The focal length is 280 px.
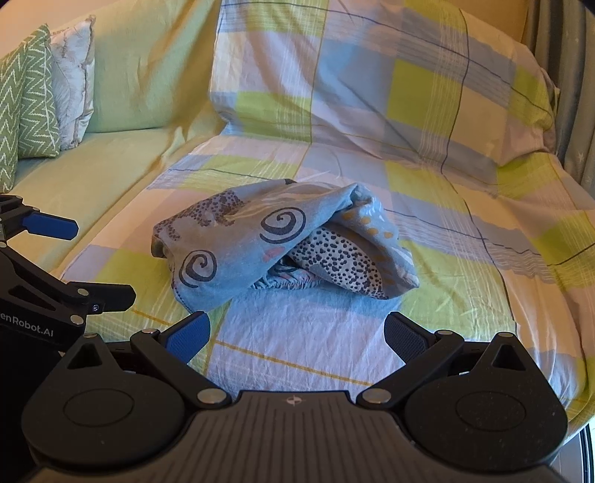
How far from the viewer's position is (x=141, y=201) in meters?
0.381

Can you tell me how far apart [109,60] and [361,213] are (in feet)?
2.651

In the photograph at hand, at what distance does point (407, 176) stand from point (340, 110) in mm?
200

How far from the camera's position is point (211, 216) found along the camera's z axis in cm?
24.6

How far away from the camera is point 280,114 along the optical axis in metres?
0.553

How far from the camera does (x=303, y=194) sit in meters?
0.239

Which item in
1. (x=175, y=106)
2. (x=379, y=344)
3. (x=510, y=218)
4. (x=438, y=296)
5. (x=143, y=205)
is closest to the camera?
(x=379, y=344)

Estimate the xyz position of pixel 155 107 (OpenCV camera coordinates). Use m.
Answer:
(-0.383, -0.399, 0.614)

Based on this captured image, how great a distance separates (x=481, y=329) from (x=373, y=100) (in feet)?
1.618

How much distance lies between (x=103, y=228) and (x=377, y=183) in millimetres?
465

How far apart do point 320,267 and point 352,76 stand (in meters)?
0.464

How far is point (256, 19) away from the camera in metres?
0.426

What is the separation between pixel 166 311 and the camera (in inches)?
9.89

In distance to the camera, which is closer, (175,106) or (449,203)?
(449,203)

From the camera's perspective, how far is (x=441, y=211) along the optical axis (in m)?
0.447

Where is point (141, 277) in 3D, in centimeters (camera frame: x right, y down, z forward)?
(-17.2, 2.7, 27.4)

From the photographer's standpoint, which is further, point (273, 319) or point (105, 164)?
point (105, 164)

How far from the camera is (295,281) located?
0.851 ft

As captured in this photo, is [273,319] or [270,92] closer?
[273,319]

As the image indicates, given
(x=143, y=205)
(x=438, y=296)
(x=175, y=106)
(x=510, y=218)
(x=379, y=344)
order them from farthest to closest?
(x=175, y=106) > (x=510, y=218) > (x=143, y=205) > (x=438, y=296) > (x=379, y=344)

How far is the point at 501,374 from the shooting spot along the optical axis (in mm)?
54

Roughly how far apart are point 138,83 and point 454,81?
0.792 metres

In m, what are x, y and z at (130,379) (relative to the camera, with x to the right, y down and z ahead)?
(-0.042, 0.032, 0.056)
